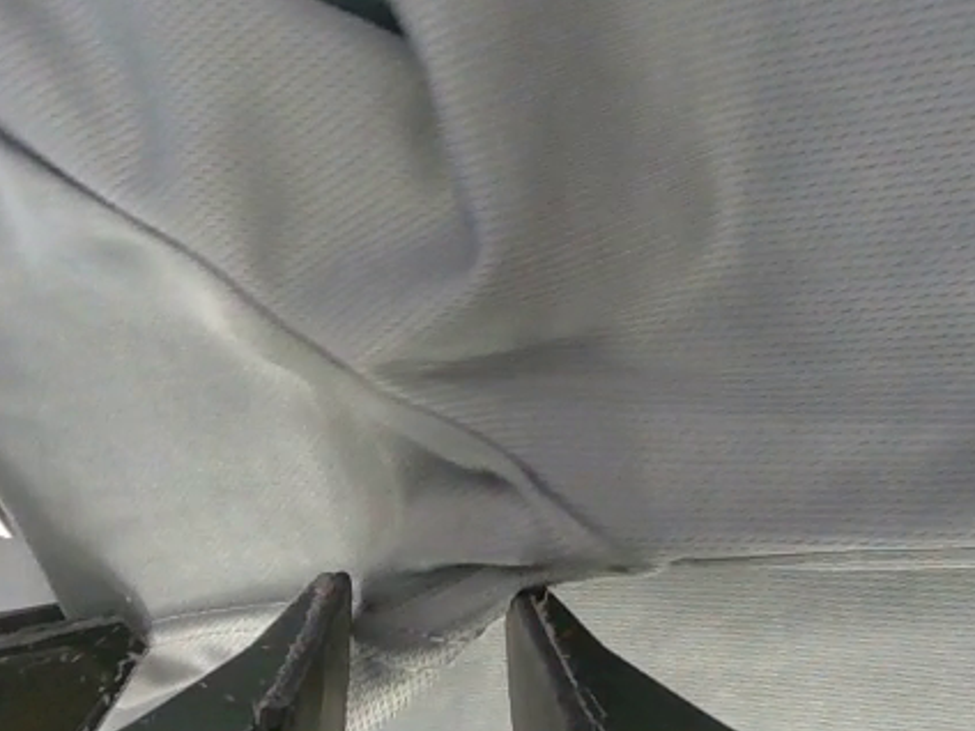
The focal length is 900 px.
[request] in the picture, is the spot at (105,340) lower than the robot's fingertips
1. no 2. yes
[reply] 1.
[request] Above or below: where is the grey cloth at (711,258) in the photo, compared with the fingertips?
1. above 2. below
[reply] 1.
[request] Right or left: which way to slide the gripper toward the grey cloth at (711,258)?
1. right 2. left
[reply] 1.
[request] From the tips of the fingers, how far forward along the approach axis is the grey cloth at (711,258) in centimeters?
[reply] 2 cm
